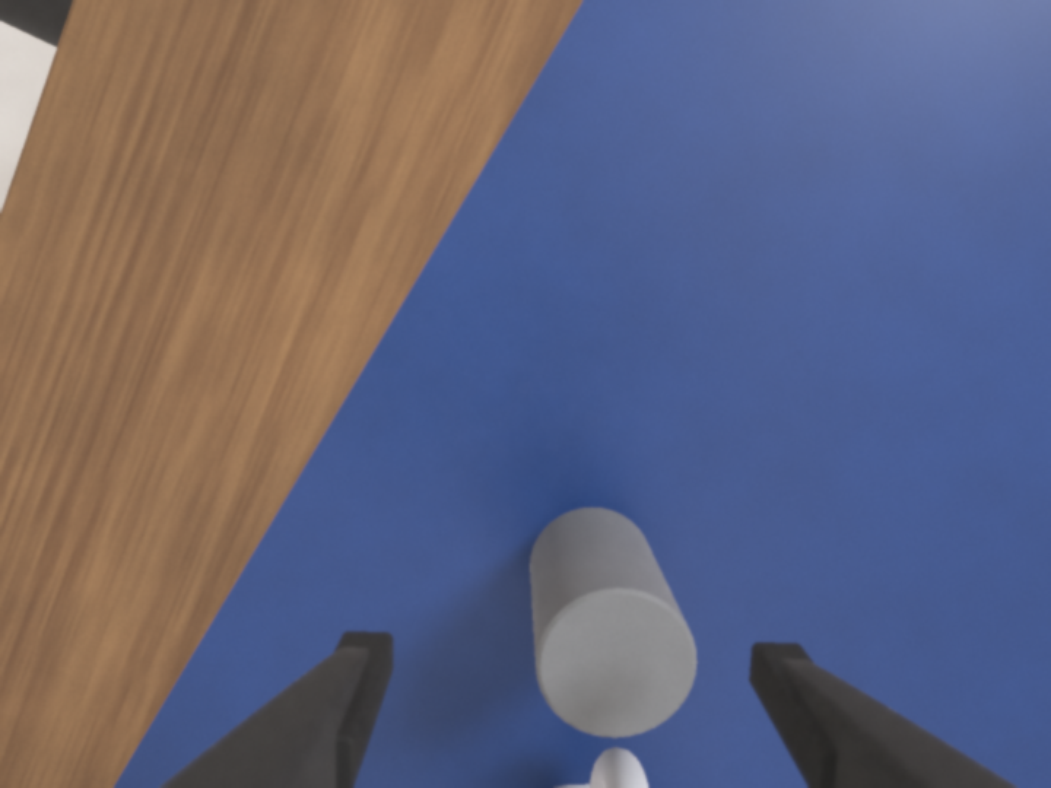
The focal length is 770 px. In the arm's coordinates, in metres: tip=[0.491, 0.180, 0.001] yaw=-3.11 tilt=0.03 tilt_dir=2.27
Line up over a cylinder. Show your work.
Cylinder: at (606, 626)
Where the gripper would land: (548, 506)
Gap right in the image ~ 0.010 m
Gap up in the image ~ -0.008 m
Image right, in the arm's axes = (cos(yaw), sin(yaw)) = (cos(-3.11), sin(-3.11)) = (-1.000, -0.032)
Image up, in the arm's axes = (-sin(yaw), cos(yaw)) = (0.032, -1.000)
Move = gap right * image right + gap up * image up = 0.010 * (-1.000, -0.032) + (-0.008) * (0.032, -1.000) = (-0.010, 0.008) m
Goal = tip + move = (0.491, 0.180) + (-0.010, 0.008) = (0.481, 0.188) m
Length of the move = sqrt((-0.010)**2 + 0.008**2) = 0.013 m
Lined up before moving (within 0.02 m)? 0.013 < 0.02, so yes
